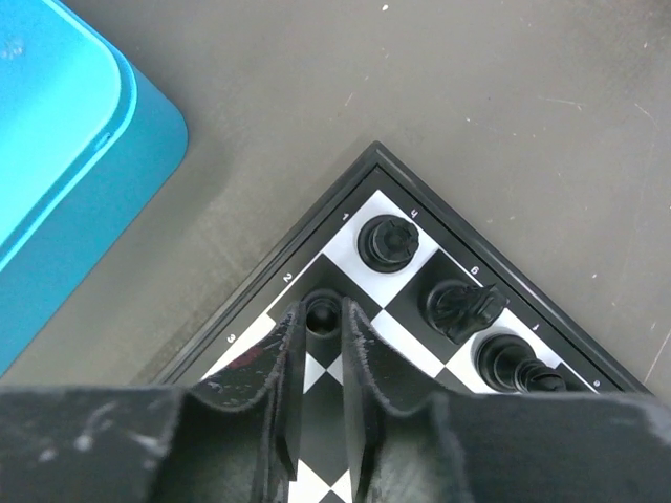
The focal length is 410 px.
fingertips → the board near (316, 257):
3.3 cm
